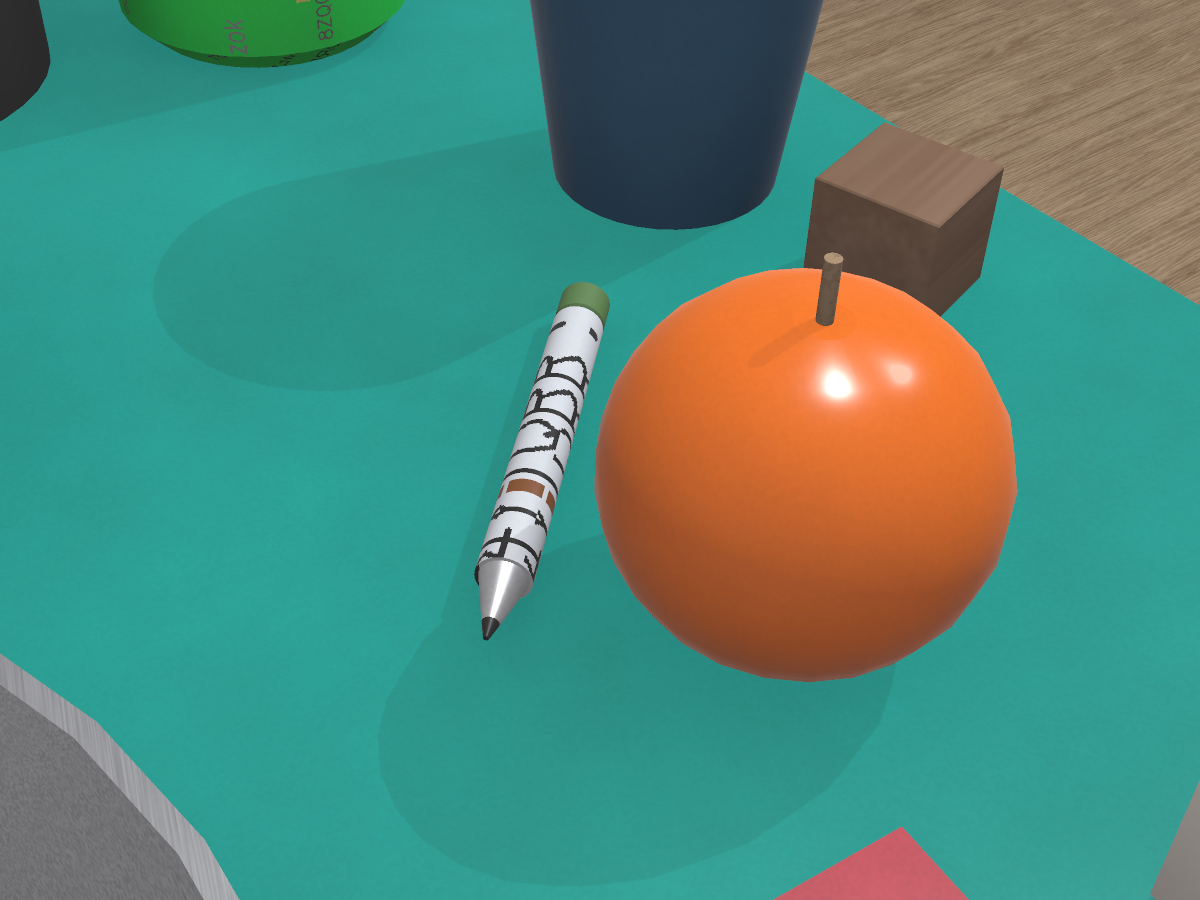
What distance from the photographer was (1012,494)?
23.0 centimetres

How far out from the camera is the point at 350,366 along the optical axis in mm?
300

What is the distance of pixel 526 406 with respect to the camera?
28.4 centimetres

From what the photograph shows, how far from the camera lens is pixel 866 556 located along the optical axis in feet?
0.697

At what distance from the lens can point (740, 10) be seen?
0.299 meters

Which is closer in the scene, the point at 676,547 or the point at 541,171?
the point at 676,547

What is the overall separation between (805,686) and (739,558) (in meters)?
0.040

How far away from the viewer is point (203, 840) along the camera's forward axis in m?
0.170

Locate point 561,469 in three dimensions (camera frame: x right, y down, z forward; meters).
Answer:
(-0.006, 0.003, 0.272)

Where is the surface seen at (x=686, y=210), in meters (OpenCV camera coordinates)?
(0.017, -0.048, 0.332)

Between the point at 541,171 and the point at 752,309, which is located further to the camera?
the point at 541,171

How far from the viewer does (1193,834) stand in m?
0.208

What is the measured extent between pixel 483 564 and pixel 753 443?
59mm

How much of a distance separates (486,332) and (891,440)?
0.378ft

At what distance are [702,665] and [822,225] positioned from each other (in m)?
0.099

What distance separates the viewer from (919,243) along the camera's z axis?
0.298m

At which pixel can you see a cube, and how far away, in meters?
(906,215), 0.296 meters

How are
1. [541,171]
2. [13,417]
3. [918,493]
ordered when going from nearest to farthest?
1. [918,493]
2. [13,417]
3. [541,171]
